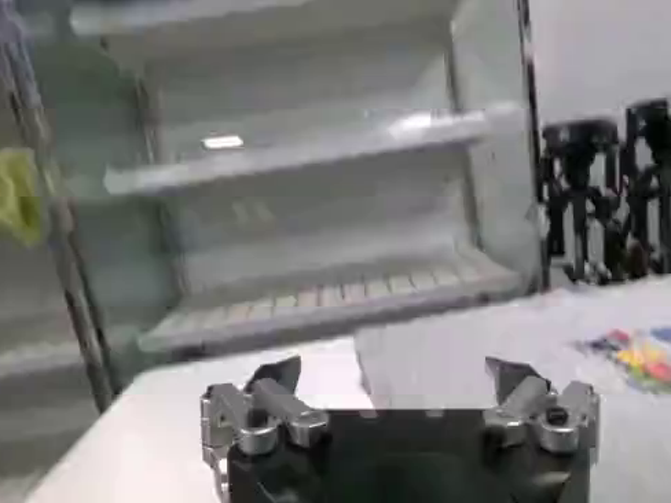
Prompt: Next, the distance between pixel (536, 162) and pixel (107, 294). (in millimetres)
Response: ~942mm

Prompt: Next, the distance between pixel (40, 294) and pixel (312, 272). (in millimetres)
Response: ~798mm

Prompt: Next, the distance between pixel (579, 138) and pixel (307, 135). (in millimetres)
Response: ~759mm

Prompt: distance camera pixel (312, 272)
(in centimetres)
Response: ~137.1cm

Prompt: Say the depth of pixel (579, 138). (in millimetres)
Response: ~1103mm

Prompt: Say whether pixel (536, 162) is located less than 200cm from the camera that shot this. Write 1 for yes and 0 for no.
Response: 1

